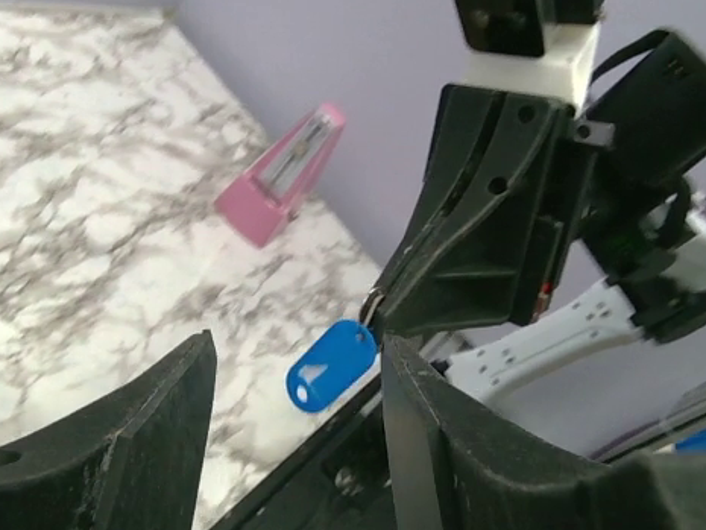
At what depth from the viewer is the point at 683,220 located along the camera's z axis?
37.1cm

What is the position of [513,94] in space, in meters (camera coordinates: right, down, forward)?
(0.068, -0.072, 0.257)

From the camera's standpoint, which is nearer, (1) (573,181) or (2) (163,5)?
(1) (573,181)

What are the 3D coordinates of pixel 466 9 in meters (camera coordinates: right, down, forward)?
(0.051, -0.115, 0.272)

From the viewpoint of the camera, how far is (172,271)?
700mm

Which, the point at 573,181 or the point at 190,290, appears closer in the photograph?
the point at 573,181

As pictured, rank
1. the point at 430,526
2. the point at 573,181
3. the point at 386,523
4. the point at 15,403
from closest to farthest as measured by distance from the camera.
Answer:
the point at 430,526
the point at 573,181
the point at 15,403
the point at 386,523

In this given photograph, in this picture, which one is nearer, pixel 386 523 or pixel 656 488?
pixel 656 488

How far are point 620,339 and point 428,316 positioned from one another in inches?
16.17

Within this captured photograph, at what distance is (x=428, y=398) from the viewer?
0.331 ft

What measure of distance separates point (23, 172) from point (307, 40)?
19.91 inches

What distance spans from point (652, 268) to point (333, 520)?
42.5 cm

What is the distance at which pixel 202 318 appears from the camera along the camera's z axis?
2.258 feet

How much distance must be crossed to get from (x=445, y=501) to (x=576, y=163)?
22.6 centimetres

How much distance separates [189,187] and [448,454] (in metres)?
0.78

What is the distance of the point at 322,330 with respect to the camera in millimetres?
801

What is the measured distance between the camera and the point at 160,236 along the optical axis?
721mm

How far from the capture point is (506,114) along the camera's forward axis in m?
0.26

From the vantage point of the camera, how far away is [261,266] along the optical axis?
2.635 ft

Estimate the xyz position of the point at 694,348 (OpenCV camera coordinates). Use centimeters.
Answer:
(45.8, 11.2, 81.4)

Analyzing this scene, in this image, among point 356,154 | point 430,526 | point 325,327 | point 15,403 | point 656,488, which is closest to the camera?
point 656,488

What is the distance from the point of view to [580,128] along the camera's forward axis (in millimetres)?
261

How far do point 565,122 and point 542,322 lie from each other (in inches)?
15.68
